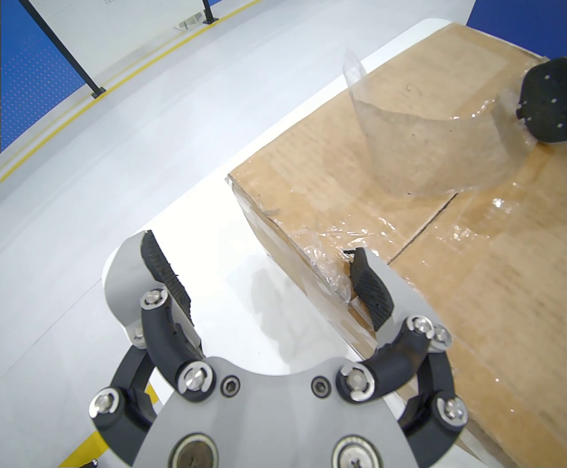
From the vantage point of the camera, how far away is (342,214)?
0.126m

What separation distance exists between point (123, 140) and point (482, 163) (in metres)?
1.967

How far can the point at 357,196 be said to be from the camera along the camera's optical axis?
0.130 m

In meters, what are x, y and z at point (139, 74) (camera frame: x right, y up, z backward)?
(-1.250, 1.512, -1.860)

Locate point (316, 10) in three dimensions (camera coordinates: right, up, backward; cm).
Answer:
(40.3, 216.2, -188.0)

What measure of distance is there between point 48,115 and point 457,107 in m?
2.852

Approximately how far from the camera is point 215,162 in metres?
1.286

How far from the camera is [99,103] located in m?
1.783

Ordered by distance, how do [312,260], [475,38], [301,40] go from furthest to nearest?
1. [301,40]
2. [475,38]
3. [312,260]

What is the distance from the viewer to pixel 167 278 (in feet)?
0.291

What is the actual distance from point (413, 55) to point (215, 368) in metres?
0.284

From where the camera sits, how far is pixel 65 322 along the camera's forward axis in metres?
1.013

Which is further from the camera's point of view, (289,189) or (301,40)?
(301,40)

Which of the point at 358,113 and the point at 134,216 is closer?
the point at 358,113

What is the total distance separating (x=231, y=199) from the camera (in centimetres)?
34.4

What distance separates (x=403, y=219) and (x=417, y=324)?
6.5 centimetres

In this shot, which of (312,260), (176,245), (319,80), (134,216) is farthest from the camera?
(319,80)

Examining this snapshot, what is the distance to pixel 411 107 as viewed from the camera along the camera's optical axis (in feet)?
0.532

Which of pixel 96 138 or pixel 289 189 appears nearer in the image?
pixel 289 189

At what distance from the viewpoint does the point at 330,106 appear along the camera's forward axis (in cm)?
16.6

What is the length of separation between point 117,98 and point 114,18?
670 millimetres

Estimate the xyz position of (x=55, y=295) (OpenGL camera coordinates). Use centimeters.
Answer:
(-120.1, -32.2, -108.4)

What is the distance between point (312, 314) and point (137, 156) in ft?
5.389
